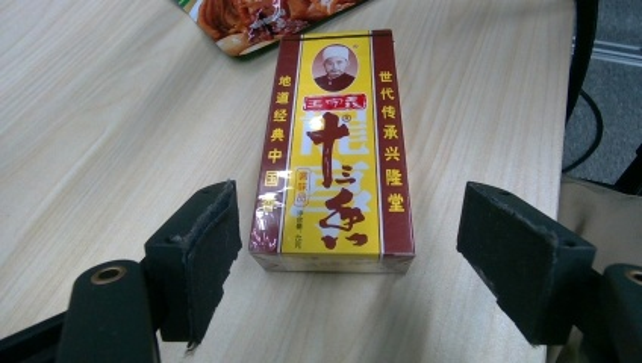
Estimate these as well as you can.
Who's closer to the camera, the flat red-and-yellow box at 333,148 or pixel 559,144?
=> The flat red-and-yellow box at 333,148 is closest.
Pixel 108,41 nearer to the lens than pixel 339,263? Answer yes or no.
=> no
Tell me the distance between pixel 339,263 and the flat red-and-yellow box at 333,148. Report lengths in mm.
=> About 46 mm apart.
